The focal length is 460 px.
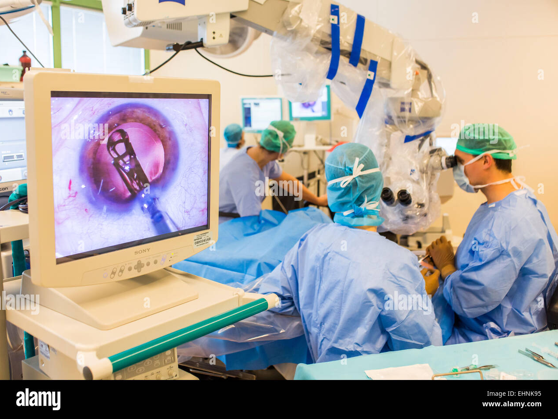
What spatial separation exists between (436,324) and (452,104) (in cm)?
272

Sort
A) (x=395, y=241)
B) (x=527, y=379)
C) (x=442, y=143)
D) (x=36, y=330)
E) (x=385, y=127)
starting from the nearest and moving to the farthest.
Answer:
(x=36, y=330) → (x=527, y=379) → (x=385, y=127) → (x=395, y=241) → (x=442, y=143)

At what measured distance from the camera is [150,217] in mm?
1013

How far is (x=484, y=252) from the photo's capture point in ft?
5.32

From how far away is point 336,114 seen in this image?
4.39 metres

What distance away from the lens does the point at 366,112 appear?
2.01 m

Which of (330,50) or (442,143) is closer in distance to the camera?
(330,50)

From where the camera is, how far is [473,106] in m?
3.62

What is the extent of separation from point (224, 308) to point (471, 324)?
1.10 metres

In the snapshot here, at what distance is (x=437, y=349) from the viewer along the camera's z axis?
1182mm

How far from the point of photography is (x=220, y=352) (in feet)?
5.24

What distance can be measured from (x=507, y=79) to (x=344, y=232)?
2804 millimetres

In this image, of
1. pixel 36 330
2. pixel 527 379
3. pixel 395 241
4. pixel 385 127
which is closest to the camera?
pixel 36 330

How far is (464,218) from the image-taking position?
3.85 metres

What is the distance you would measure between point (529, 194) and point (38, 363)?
1.71m

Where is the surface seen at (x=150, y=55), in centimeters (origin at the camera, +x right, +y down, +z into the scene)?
(-138, -165, 491)

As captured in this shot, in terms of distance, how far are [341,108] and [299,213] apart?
7.50 ft

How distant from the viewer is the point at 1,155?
1496 mm

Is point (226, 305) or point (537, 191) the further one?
point (537, 191)

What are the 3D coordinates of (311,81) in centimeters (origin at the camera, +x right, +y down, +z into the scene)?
(12, -49, 174)

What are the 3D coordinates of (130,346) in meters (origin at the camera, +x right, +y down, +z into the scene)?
(-0.28, 0.26, 0.86)

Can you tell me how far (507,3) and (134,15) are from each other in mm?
3199

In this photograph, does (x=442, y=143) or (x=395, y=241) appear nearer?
(x=395, y=241)
